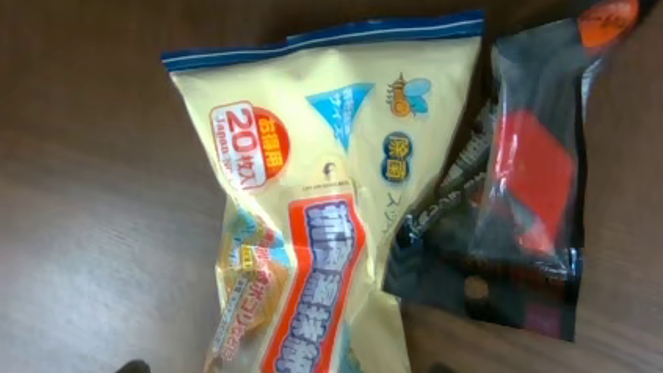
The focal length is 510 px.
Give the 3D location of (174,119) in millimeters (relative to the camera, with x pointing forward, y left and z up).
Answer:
(276, 87, 37)

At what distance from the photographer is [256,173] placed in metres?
0.228

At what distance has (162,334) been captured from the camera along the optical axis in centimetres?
29.9

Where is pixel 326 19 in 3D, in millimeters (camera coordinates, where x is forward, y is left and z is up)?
(242, 3, 78)

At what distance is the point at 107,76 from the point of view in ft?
0.941

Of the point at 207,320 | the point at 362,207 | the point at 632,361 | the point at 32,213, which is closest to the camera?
the point at 362,207

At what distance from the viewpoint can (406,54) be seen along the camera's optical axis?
20.8 cm

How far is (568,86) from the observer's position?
0.189 m

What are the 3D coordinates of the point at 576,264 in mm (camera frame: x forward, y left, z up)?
(215, -99, -32)

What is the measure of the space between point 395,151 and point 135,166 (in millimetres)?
165

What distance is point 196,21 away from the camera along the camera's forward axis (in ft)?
0.867

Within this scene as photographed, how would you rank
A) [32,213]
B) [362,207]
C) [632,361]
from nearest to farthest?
[362,207] < [632,361] < [32,213]

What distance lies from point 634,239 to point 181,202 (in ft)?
0.713

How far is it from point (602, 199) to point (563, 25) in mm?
76

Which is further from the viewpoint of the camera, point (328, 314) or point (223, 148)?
point (223, 148)

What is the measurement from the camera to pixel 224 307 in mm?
254

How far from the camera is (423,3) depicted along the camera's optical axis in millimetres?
228

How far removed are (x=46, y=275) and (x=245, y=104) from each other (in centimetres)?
20.7

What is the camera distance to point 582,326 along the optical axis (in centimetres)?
22.5

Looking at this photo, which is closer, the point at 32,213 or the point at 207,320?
the point at 207,320

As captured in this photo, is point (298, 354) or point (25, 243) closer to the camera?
point (298, 354)

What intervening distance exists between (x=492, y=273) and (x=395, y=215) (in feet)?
0.171

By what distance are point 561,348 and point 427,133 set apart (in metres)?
0.114
